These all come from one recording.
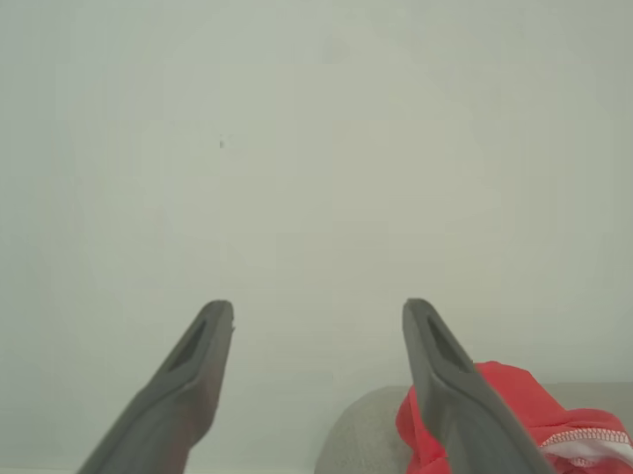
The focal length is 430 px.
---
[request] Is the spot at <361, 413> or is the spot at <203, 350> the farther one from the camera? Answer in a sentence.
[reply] Out of the spot at <361, 413> and the spot at <203, 350>, the one further from the camera is the spot at <361, 413>.
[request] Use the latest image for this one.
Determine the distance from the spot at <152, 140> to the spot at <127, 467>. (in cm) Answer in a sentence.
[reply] Going straight from the spot at <152, 140> to the spot at <127, 467> covers 53.9 centimetres.
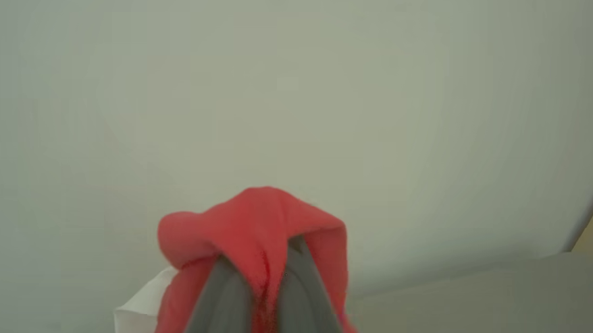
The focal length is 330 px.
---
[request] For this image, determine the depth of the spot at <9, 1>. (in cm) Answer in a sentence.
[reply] The image puts the spot at <9, 1> at a depth of 26.7 centimetres.
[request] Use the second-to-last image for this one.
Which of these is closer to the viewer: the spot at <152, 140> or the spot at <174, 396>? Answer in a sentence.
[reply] Depth-wise, of the spot at <152, 140> and the spot at <174, 396>, the nearer is the spot at <174, 396>.
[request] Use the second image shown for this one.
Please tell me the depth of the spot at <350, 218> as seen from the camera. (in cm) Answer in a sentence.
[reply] The z-distance from the camera to the spot at <350, 218> is 49.6 centimetres.
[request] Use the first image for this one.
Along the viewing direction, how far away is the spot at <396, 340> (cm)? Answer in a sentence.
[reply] Looking through the camera, the spot at <396, 340> is about 60.2 centimetres away.
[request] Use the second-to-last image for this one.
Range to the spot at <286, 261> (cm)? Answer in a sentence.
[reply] Measured from the camera, the spot at <286, 261> is 58.1 centimetres away.
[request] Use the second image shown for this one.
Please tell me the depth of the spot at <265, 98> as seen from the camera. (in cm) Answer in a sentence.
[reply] As far as I can tell, the spot at <265, 98> is 37.9 centimetres from the camera.
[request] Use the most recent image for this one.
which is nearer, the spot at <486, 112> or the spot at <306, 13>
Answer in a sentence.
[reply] Of the spot at <486, 112> and the spot at <306, 13>, the lower depth value goes to the spot at <306, 13>.
